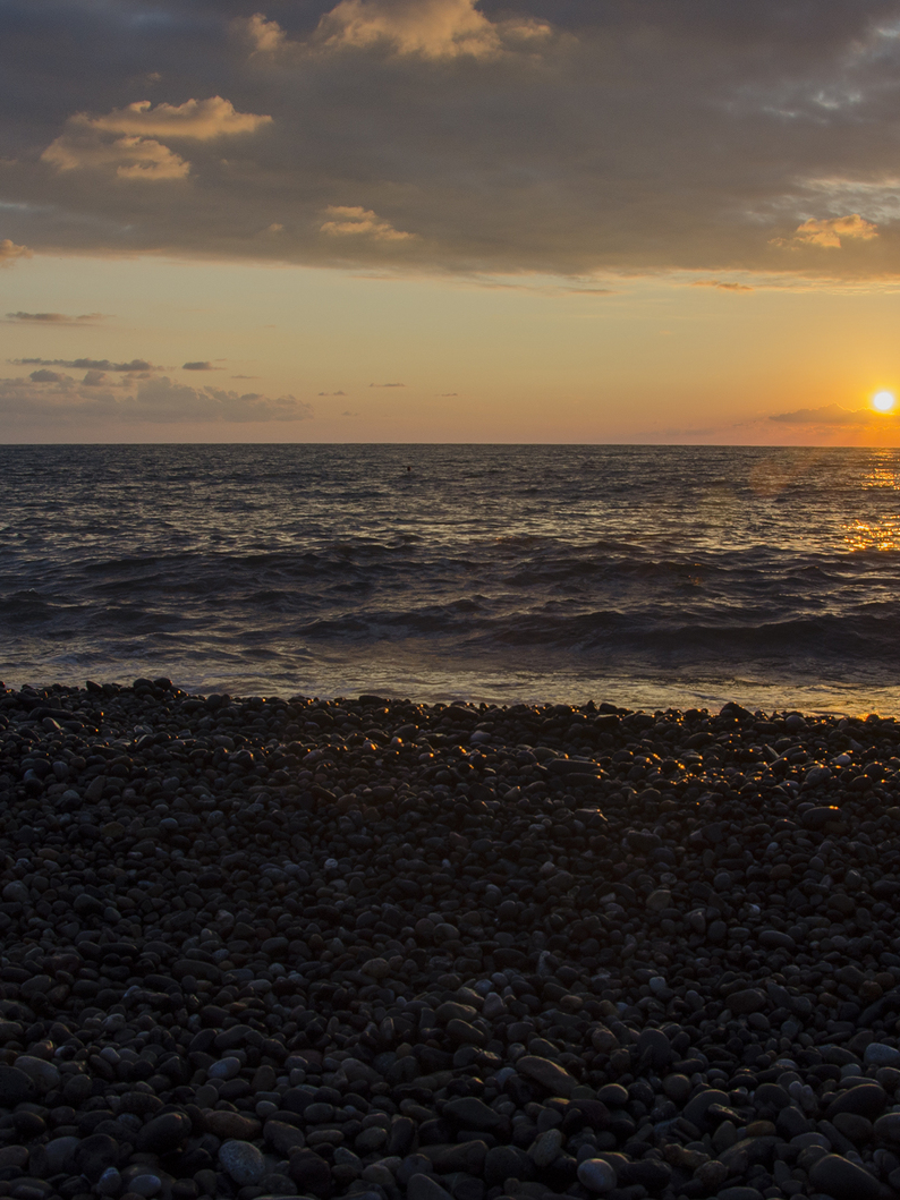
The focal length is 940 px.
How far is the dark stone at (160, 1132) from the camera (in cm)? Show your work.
Edges: (138, 1149), (186, 1116)
True size: about 22.5 cm
Size in the image = sqrt((186 - 138)^2 + (1149 - 1116)^2) = 58 px
Distance from the camera = focal length * true size / size in the image = 940 * 22.5 / 58 = 364.7 cm
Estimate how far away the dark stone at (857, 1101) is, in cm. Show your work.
Edges: (832, 1102), (887, 1104)
True size: about 23.1 cm
Size in the image = sqrt((887 - 832)^2 + (1104 - 1102)^2) = 55 px
Distance from the camera = focal length * true size / size in the image = 940 * 23.1 / 55 = 394.8 cm
